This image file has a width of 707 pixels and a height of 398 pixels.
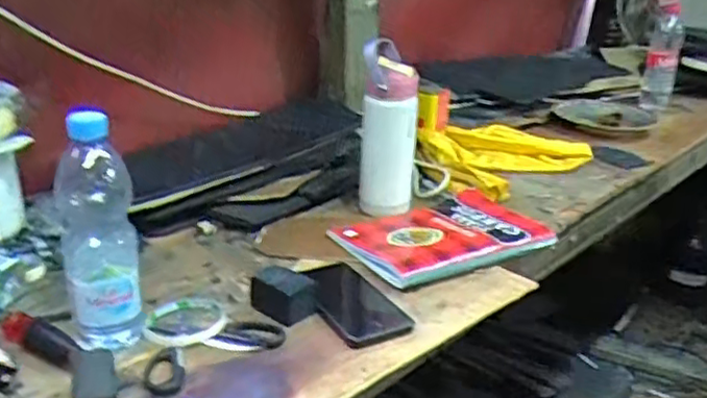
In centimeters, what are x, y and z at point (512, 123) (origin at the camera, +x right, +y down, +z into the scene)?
(29.5, -14.0, 130.4)

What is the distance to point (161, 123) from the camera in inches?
44.08

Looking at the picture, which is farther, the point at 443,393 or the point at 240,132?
the point at 443,393

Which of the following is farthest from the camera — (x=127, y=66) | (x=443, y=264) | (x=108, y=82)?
(x=127, y=66)

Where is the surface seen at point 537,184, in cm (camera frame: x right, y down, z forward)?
(29.1, -2.2, 111.1)

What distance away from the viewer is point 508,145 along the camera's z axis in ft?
3.951

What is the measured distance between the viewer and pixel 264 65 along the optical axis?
4.246ft

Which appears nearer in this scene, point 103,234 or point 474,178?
point 103,234

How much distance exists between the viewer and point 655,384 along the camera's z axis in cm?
181.0

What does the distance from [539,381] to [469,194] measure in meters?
0.938

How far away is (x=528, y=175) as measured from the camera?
44.82 inches

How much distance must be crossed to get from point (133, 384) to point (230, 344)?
0.335 ft

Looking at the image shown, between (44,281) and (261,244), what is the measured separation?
0.259 m

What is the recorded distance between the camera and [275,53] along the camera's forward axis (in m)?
1.279

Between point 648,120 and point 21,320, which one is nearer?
point 21,320

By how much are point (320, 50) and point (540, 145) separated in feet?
1.403

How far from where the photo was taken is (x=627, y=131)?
1.297 meters

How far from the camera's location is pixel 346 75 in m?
1.250

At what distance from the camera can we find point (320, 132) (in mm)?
1081

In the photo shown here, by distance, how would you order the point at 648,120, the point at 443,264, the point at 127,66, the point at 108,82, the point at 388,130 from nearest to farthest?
the point at 443,264 → the point at 388,130 → the point at 108,82 → the point at 127,66 → the point at 648,120

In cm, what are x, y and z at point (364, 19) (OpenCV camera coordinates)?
(1.9, -31.9, 124.5)

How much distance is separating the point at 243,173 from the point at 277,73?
38.4 centimetres

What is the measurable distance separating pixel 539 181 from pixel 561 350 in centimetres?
90.2
